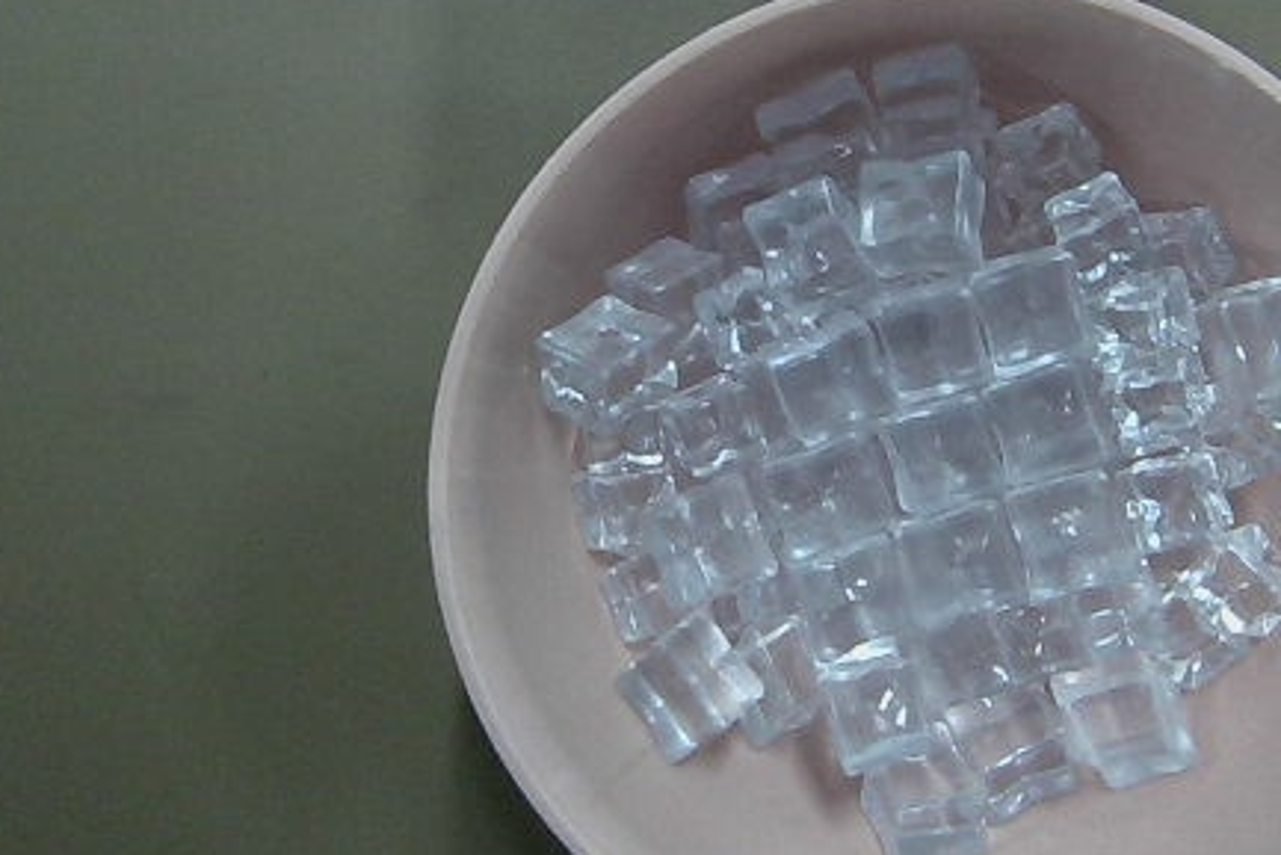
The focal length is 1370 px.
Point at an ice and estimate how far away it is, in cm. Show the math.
Position in the image: (690, 684)
Edges: (652, 643), (724, 733)
Size in pixels = sqrt((724 - 652)^2 + (733 - 643)^2) = 115 px
Actual size ≈ 2.6 cm
Depth = focal length * actual size / size in pixels = 1370 * 2.6 / 115 = 31.0 cm
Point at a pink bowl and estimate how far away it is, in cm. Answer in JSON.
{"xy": [735, 847], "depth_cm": 30.0}
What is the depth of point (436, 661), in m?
0.362
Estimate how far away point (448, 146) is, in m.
0.365
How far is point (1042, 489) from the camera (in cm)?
30.2
